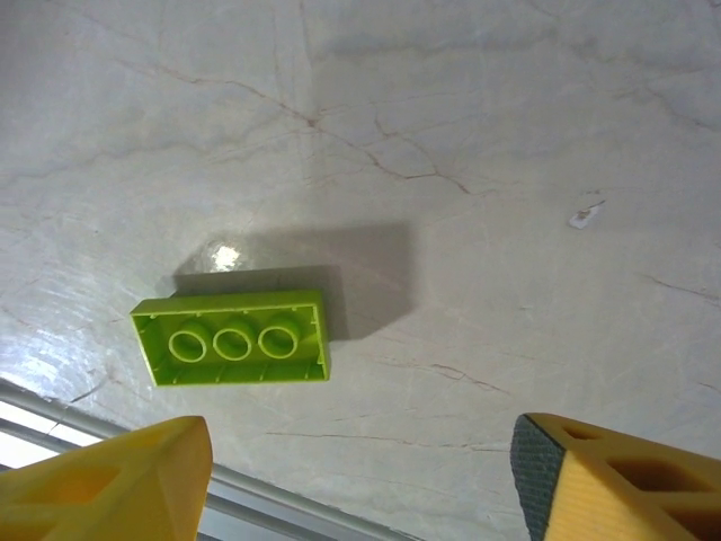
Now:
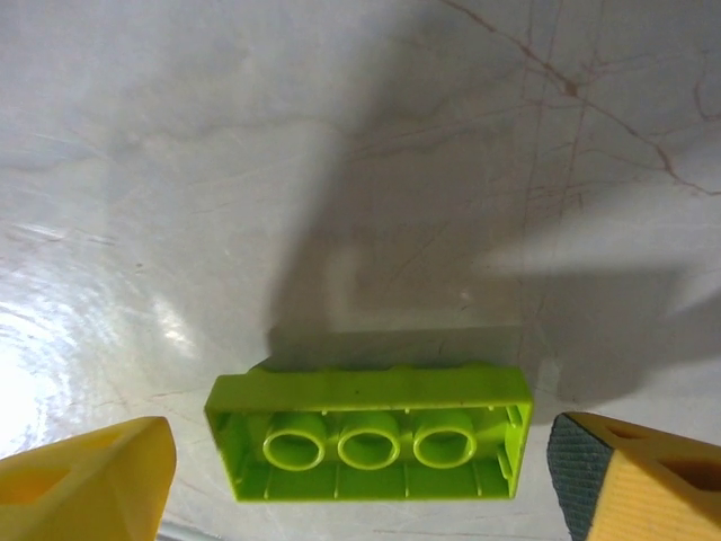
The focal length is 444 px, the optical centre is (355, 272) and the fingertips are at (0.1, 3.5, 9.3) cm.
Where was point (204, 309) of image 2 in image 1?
[134, 258]
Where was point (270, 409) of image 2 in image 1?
[167, 314]
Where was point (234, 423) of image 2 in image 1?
[150, 328]
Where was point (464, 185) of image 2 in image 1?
[268, 177]
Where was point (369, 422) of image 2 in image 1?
[230, 324]
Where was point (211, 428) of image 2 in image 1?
[137, 331]
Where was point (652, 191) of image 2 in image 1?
[373, 177]
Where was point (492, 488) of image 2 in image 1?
[314, 373]
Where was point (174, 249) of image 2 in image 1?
[115, 221]
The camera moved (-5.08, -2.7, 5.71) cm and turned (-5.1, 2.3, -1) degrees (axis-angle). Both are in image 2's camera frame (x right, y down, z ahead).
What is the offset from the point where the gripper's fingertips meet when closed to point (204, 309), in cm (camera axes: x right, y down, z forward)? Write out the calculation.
Match in image 1: (134, 258)
Lens distortion: small
Without the rotation = (134, 258) rotated by (5.1, -2.3, 1) degrees = (110, 213)
Disparity in y = 213 - 309 = -96 px
Pixels from centre = 213 - 272 = -59 px
Depth = (focal length * move down - pixels from centre * move ahead) / disparity = (444 * (-2.7) - (-59) * 5.71) / (-96) = (-1198.8 - (-336.89)) / (-96) = -861.91 / (-96) = 9.0 cm
Right of the camera = (x - centre x) * depth / focal length = (204 - 355) * 9.0 / 444 = -3.1 cm
Down from the camera = (y - centre y) * depth / focal length = (309 - 272) * 9.0 / 444 = 0.8 cm
From the fingertips = (right, down, depth) - fingertips = (-3.1, 0.8, 9.0) - (0.1, 3.5, 9.3) = (-3.2, -2.7, -0.3) cm
Would the fingertips close on that exact spot? no
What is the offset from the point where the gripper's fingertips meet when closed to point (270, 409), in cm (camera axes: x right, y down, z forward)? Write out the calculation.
Match in image 1: (167, 314)
Lens distortion: small
Without the rotation = (167, 314) rotated by (5.1, -2.3, 1) degrees = (146, 271)
Disparity in y = 271 - 409 = -138 px
Pixels from centre = 271 - 272 = -1 px
Depth = (focal length * move down - pixels from centre * move ahead) / disparity = (444 * (-2.7) - (-1) * 5.71) / (-138) = (-1198.8 - (-5.71)) / (-138) = -1193.09 / (-138) = 8.6 cm
Right of the camera = (x - centre x) * depth / focal length = (270 - 355) * 8.6 / 444 = -1.6 cm
Down from the camera = (y - centre y) * depth / focal length = (409 - 272) * 8.6 / 444 = 2.7 cm
From the fingertips = (right, down, depth) - fingertips = (-1.6, 2.7, 8.6) - (0.1, 3.5, 9.3) = (-1.7, -0.8, -0.7) cm
Would the fingertips close on that exact spot? maybe
